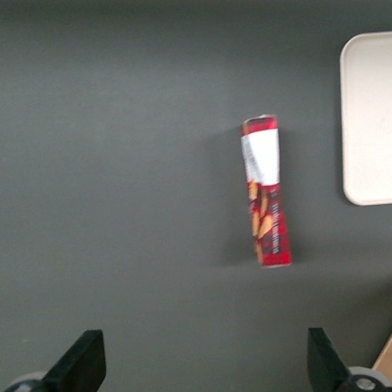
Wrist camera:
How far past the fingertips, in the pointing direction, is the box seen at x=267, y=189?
around 0.328 m
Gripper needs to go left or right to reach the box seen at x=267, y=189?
right
